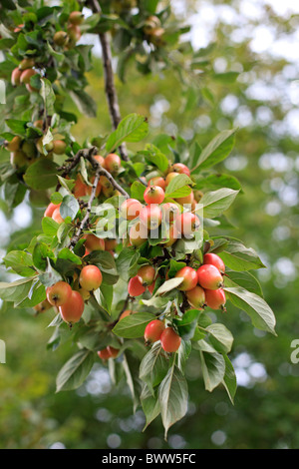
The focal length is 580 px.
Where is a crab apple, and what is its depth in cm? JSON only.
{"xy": [72, 308], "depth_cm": 55.3}
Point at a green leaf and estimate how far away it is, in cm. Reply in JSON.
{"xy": [172, 397], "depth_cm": 56.1}
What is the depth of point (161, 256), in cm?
59.0
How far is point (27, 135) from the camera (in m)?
0.71
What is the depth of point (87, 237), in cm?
58.8
